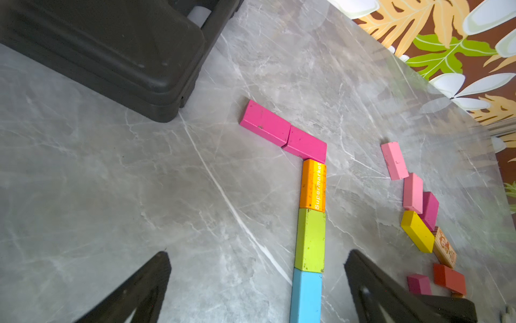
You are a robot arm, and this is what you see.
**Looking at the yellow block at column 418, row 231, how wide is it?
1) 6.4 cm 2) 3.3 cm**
2

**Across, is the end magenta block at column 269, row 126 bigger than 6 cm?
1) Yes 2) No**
2

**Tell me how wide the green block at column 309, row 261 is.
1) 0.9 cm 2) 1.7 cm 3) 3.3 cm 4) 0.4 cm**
3

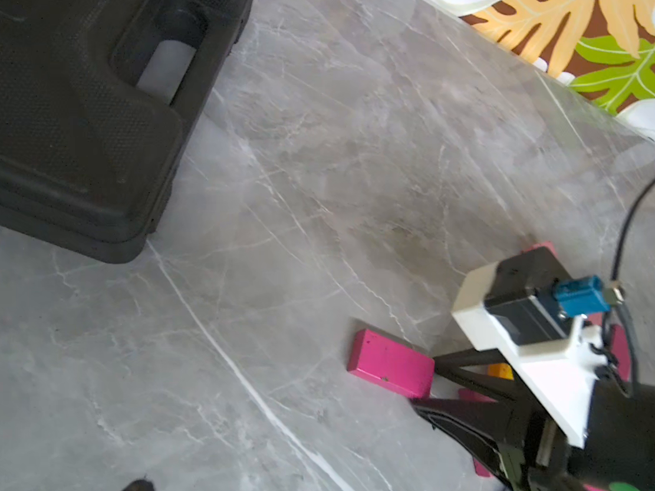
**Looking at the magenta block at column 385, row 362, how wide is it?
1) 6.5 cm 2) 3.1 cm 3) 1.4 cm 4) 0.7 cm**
2

